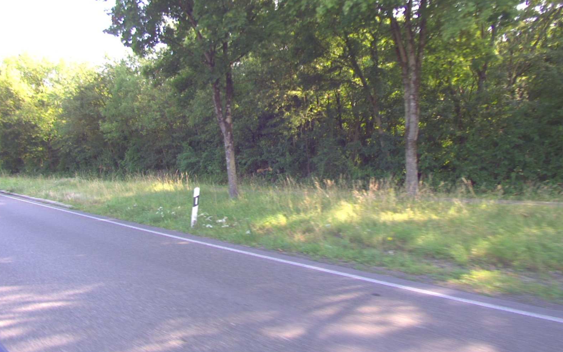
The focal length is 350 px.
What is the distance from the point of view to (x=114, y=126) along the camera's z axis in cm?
2751

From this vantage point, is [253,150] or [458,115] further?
[253,150]

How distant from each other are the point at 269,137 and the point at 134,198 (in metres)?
13.1

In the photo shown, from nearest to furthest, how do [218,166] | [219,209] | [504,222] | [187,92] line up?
[504,222]
[219,209]
[187,92]
[218,166]

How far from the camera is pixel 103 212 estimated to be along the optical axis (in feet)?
40.8

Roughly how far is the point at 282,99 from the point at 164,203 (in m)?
8.71

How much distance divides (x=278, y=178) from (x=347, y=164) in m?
4.75

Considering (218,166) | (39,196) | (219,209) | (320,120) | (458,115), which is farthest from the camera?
(218,166)

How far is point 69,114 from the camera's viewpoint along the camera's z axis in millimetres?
30786

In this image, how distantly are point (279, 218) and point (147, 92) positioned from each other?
22003mm

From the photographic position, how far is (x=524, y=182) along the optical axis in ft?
51.6

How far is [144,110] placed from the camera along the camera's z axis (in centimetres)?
2972

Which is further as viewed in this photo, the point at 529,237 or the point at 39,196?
the point at 39,196

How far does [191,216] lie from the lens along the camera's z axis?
9878mm

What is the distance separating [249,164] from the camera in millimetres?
22159

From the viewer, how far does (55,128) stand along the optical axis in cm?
3354

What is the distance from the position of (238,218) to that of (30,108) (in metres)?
39.0

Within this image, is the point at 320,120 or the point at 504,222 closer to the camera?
the point at 504,222

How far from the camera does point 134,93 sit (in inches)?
1152

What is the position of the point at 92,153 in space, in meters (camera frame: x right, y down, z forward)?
(-18.66, -2.10, 34.18)

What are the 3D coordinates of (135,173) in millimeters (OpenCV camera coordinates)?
(-12892, -221, 30729)

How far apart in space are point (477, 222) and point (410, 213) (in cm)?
206

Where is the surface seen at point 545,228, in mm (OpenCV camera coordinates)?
(5238, 1013, 7273)
